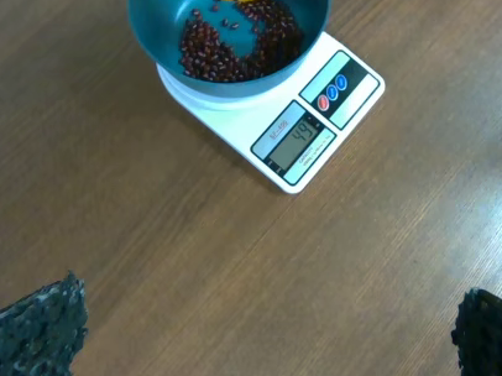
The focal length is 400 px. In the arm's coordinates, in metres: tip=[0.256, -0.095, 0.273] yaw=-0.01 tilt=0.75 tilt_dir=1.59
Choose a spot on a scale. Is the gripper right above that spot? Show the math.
Scale: pixel (286, 126)
Where the gripper would land: (284, 291)
Error right in the image ≈ 0.001 m
Error up in the image ≈ 0.153 m
Image right, in the arm's axes = (cos(yaw), sin(yaw)) = (cos(-0.01), sin(-0.01)) = (1.000, -0.010)
Image up, in the arm's axes = (-sin(yaw), cos(yaw)) = (0.010, 1.000)
Move = error right × image right + error up × image up = 0.001 × (1.000, -0.010) + 0.153 × (0.010, 1.000) = (0.003, 0.153) m
Goal = tip + move = (0.256, -0.095) + (0.003, 0.153) = (0.259, 0.058) m
Length of the move = √(0.003² + 0.153²) = 0.153 m
Lined up (within 0.02 m)? 0.153 ≥ 0.02, so no
